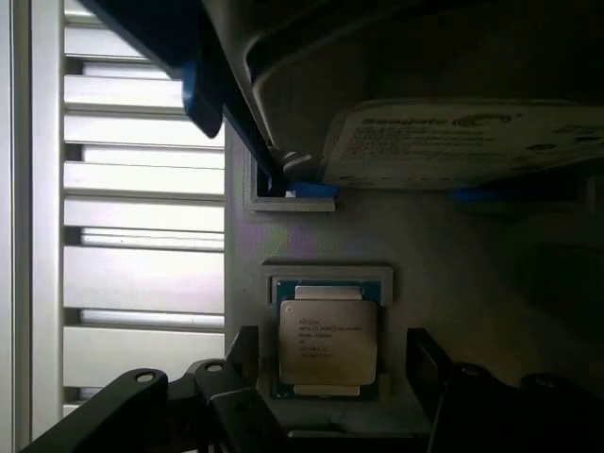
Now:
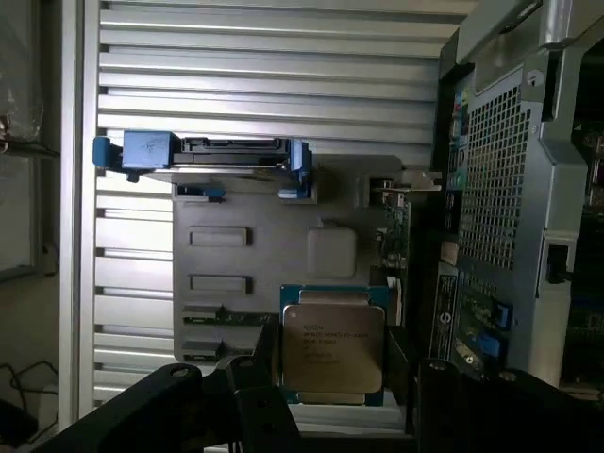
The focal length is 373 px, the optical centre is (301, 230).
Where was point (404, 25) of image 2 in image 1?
out of view
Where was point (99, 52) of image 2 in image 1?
out of view
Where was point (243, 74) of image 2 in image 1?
out of view
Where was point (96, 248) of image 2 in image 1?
[65, 308]
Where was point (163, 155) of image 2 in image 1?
out of view
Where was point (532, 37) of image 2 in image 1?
out of view
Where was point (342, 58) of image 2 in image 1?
out of view
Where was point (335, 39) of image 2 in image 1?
out of view
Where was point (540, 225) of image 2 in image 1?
out of view
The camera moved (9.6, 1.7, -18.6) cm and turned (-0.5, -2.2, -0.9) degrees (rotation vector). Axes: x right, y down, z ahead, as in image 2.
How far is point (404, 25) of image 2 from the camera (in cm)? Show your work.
In image 1: out of view, so can't triangulate
Depth ≈ 33.8 cm
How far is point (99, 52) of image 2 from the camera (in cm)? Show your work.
In image 1: out of view, so can't triangulate
Depth ≈ 35.6 cm
